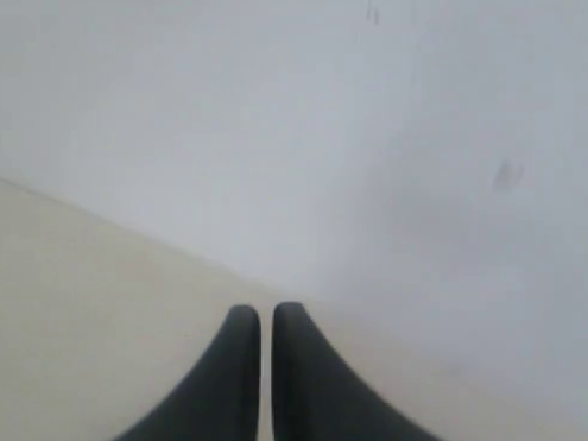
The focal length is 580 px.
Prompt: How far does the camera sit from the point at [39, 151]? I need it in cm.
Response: ~64.4 cm

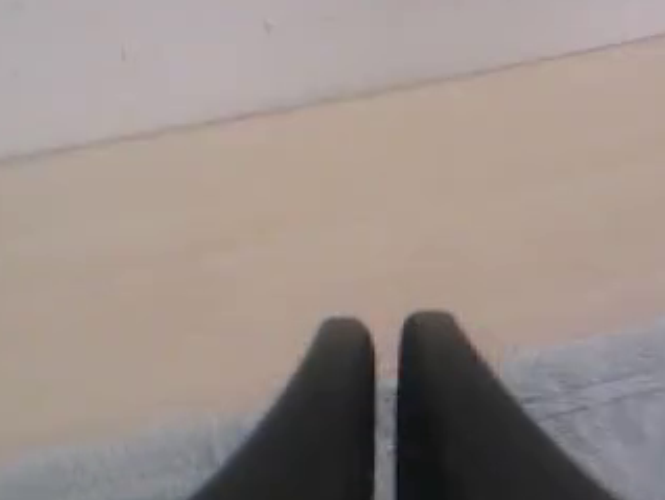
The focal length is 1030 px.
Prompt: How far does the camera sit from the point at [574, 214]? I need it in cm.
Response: ~39.8 cm

